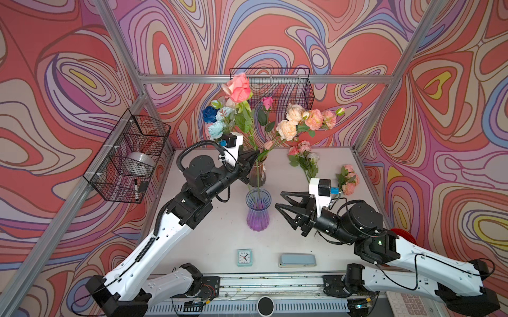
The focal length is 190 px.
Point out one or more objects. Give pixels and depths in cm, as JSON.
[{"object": "pink carnation stem", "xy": [316, 120], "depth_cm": 70.5}, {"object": "cream carnation stem", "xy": [286, 129], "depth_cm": 71.6}, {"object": "pink tulip bud stem", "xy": [267, 145], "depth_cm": 83.2}, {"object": "purple glass vase", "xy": [258, 201], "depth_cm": 81.7}, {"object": "small teal alarm clock", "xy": [244, 256], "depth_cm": 79.6}]
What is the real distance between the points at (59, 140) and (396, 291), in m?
1.067
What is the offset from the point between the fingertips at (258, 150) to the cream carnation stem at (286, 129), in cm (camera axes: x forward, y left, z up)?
12.3, -10.6, 8.9
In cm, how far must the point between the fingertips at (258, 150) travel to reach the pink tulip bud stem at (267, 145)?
24.7
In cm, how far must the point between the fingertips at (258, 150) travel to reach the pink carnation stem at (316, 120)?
26.8
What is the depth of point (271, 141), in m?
0.831
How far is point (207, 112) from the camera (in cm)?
72.1
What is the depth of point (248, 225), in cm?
88.2
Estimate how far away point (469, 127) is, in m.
0.611
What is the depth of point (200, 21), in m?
0.775
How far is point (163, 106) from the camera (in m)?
1.038
